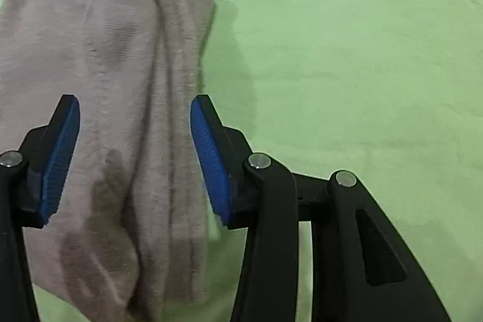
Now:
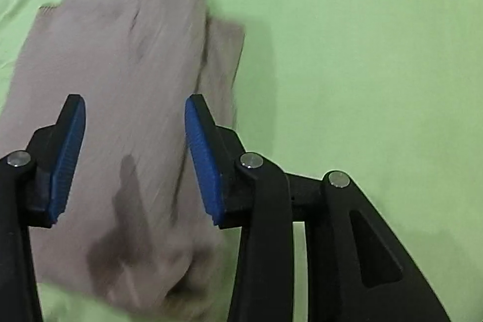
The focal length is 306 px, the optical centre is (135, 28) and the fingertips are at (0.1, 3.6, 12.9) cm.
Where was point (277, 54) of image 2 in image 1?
[246, 25]
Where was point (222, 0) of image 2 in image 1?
out of view
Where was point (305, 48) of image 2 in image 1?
[275, 19]
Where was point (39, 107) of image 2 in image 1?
[9, 90]
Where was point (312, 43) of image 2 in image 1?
[282, 14]
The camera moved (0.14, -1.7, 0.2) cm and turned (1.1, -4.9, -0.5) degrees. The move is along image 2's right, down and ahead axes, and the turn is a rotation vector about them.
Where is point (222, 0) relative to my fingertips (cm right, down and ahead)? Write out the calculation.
In image 1: out of view, so can't triangulate
Depth ≈ 24.5 cm
Right of the camera ≈ 7.2 cm
Down from the camera ≈ -2.3 cm
From the fingertips = (right, down, depth) − fingertips = (7.2, -2.3, 24.5) − (0.1, 3.6, 12.9) = (7.1, -5.9, 11.6) cm
Is that point where the fingertips would close? no
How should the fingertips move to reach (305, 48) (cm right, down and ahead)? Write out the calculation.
In image 1: (275, 19)
Lens distortion: too large to triangulate
Depth ≈ 19.0 cm
Right of the camera ≈ 11.9 cm
Down from the camera ≈ 1.4 cm
From the fingertips = (right, down, depth) − fingertips = (11.9, 1.4, 19.0) − (0.1, 3.6, 12.9) = (11.8, -2.2, 6.1) cm
Is that point where the fingertips would close? no
